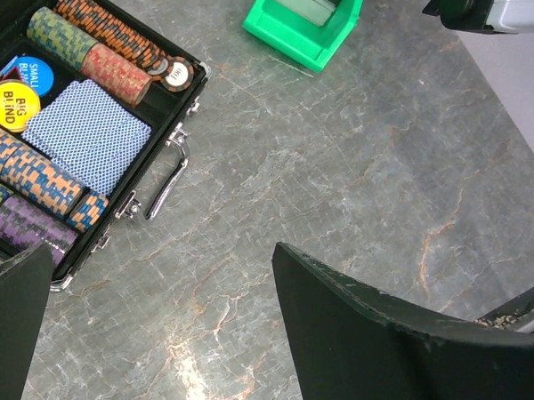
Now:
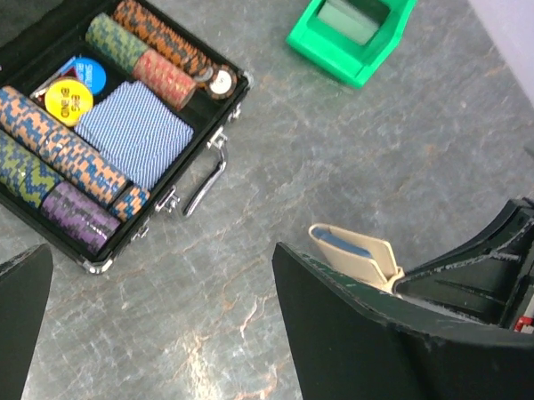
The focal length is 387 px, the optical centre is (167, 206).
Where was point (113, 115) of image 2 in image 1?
[63, 117]
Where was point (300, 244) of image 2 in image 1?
[269, 237]
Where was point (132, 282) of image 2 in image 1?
[97, 295]
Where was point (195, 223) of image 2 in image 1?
[160, 226]
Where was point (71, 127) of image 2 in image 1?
[18, 134]
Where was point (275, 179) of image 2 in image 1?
[240, 172]
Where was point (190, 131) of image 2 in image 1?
[148, 129]
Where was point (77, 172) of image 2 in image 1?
[27, 183]
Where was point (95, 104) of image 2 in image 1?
[43, 107]
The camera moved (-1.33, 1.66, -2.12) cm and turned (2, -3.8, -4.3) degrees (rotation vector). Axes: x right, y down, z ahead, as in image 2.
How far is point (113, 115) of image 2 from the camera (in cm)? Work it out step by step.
Same point in image 1: (63, 117)
Lens distortion: small
Corrected for the turn = (63, 117) rotated by (-2, 3.8, 4.3) degrees = (97, 126)
Shift in x = 97 - 113 = -16 px
Pixels from centre = 97 - 167 = -70 px
Depth = (focal length × move right - pixels from centre × move ahead) / shift = (387 × (-1.33) - (-70) × (-2.12)) / (-16) = (-514.71 - 148.4) / (-16) = -663.11 / (-16) = 41.4 cm
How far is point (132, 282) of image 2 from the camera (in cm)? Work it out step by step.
Same point in image 1: (97, 295)
Lens distortion: small
Corrected for the turn = (97, 295) rotated by (-2, 3.8, 4.3) degrees = (116, 304)
Shift in y = 304 - 282 = 22 px
Pixels from centre = 304 - 206 = 98 px
Depth = (focal length × move down - pixels from centre × move ahead) / shift = (387 × 1.66 - 98 × (-2.12)) / 22 = (642.42 - (-207.76)) / 22 = 850.18 / 22 = 38.6 cm
